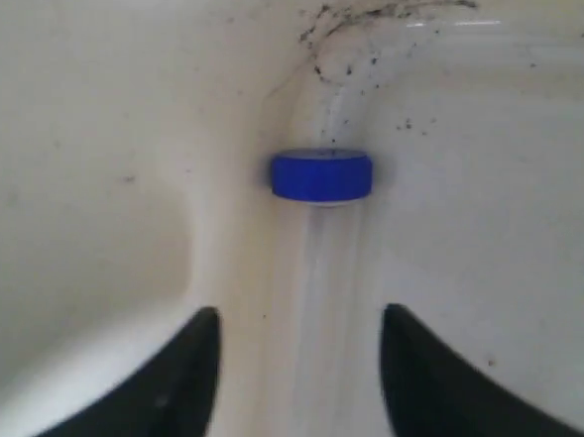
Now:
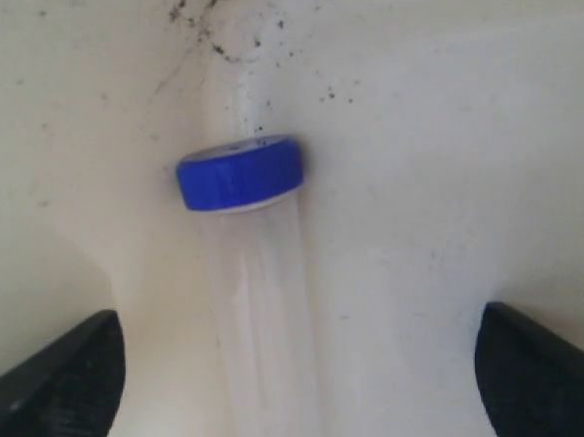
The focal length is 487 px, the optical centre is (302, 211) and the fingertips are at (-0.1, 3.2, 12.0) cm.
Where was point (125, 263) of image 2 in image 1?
[214, 235]
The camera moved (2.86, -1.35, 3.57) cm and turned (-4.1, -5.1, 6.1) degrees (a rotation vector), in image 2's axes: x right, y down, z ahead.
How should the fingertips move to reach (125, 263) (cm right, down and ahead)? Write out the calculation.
In image 1: (214, 235)
Lens distortion: small
With the camera's turn undone = (214, 235) rotated by (4.1, 5.1, -6.1) degrees = (259, 207)
Shift in x = 259 - 125 = 134 px
Pixels from centre = 259 - 302 = -43 px
Depth = (focal length × move right - pixels from centre × move ahead) / shift = (487 × 2.86 - (-43) × 3.57) / 134 = (1392.82 - (-153.51)) / 134 = 1546.33 / 134 = 11.5 cm
Right of the camera = (x - centre x) × depth / focal length = (125 - 302) × 11.5 / 487 = -4.2 cm
Down from the camera = (y - centre y) × depth / focal length = (263 - 211) × 11.5 / 487 = 1.2 cm
From the fingertips = (right, down, depth) - fingertips = (-4.2, 1.2, 11.5) - (-0.1, 3.2, 12.0) = (-4.1, -2.0, -0.5) cm
Between the fingers? no
